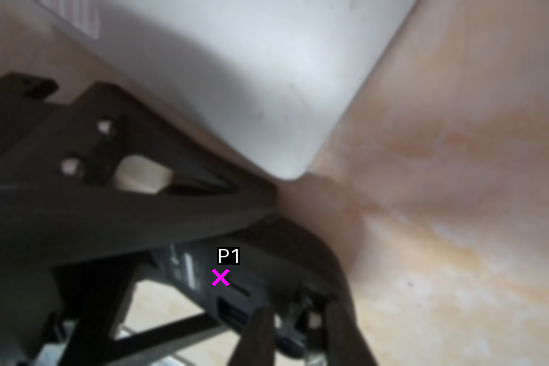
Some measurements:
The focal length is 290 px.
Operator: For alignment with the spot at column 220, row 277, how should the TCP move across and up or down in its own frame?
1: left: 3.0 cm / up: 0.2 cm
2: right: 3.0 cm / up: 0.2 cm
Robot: 1
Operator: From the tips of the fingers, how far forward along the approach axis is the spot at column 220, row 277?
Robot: 1.9 cm.
